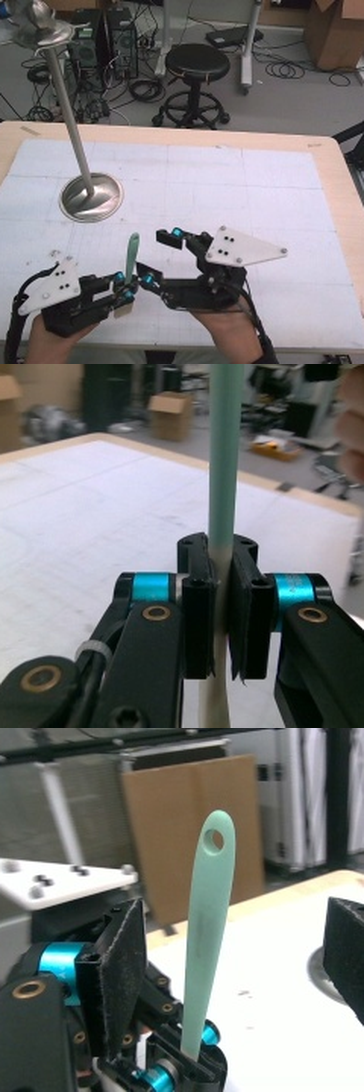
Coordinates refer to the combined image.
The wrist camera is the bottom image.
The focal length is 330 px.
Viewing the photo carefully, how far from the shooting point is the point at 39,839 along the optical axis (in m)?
2.386

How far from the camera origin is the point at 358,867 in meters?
2.405

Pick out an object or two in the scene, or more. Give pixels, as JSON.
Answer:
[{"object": "utensil", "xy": [206, 916]}]

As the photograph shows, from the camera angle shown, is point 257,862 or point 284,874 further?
point 284,874

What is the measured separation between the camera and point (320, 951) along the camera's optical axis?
44.2 centimetres

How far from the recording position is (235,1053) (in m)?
0.325

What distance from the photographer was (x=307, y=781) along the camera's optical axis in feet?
5.874

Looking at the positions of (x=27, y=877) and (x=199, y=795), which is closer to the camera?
(x=27, y=877)

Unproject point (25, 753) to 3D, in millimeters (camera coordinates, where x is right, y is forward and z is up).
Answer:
(-431, 929, 433)

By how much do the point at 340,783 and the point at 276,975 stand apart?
3.802 feet

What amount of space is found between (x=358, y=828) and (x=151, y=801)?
140.4 cm

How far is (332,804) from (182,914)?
101.5cm

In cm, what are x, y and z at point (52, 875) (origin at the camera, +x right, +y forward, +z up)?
(-7.4, 19.4, 2.0)

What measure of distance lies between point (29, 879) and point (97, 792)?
241.4cm

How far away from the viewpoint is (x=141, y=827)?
175.1 cm

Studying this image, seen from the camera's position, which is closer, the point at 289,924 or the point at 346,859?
the point at 289,924

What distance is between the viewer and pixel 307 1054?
0.308m

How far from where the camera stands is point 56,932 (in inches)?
7.10
